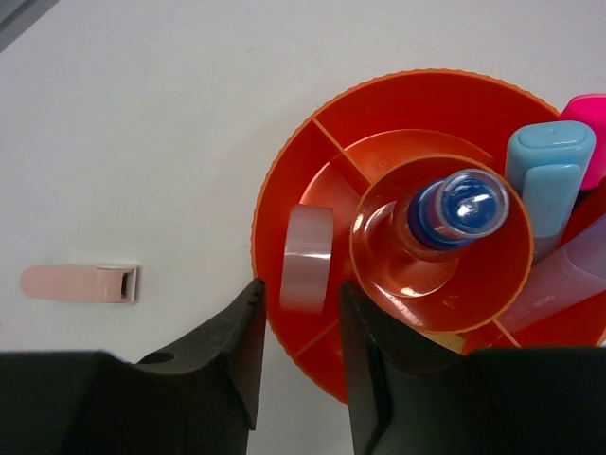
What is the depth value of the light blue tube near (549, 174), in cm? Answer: 11.3cm
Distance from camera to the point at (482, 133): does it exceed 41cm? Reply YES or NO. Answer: NO
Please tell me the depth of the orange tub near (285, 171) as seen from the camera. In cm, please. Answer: 17.4cm
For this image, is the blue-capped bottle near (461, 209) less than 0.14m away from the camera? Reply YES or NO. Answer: YES
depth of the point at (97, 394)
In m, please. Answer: 0.035m
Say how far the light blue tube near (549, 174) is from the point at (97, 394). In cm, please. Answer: 12.6cm
